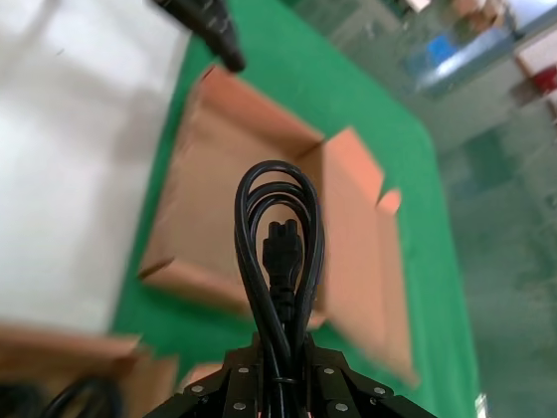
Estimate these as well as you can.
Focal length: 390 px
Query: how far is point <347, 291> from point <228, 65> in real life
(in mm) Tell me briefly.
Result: Point <228, 65> and point <347, 291> are 283 mm apart.
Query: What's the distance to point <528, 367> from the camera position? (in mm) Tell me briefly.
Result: The distance from the camera to point <528, 367> is 2509 mm.
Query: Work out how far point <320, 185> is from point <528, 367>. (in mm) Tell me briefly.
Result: Measured point to point, point <320, 185> and point <528, 367> are 2760 mm apart.
